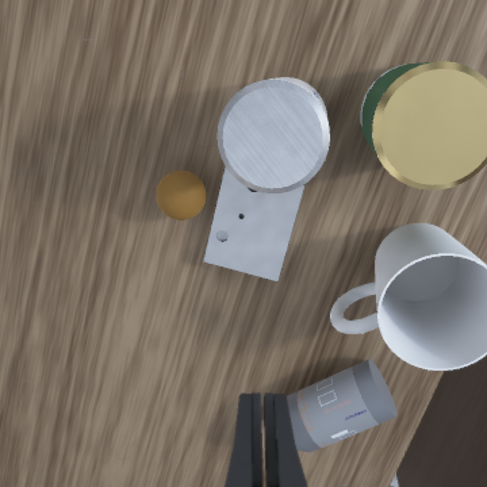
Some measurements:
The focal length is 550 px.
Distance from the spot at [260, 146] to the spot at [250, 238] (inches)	5.5 inches
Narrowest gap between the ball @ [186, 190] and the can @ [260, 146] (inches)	1.8 inches
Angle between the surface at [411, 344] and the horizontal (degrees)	86°
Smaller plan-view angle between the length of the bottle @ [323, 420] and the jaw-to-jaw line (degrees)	32°
